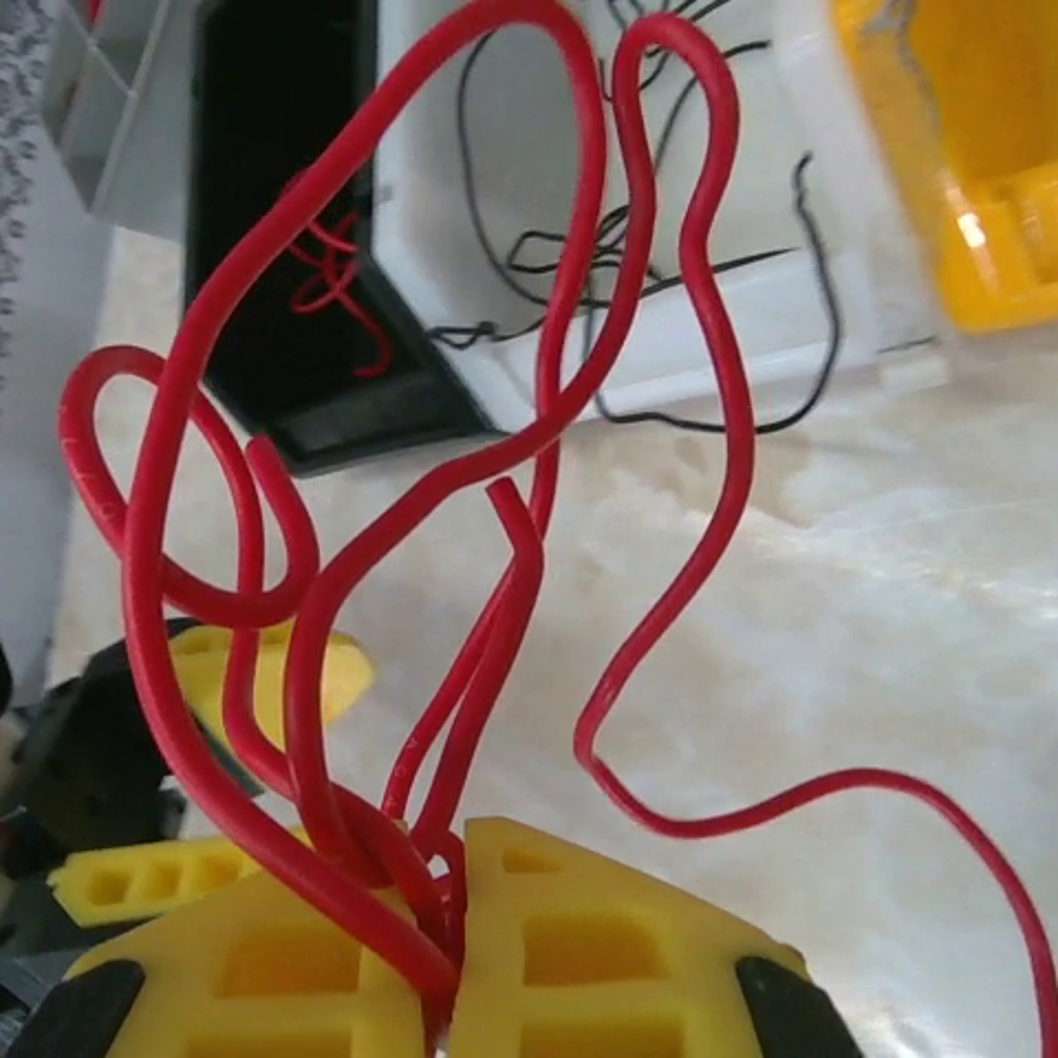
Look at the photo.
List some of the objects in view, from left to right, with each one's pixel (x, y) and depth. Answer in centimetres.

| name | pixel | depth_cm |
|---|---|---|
| gray plastic tray | [117, 89] | 43.7 |
| black tray | [276, 80] | 34.6 |
| white tray | [521, 120] | 25.2 |

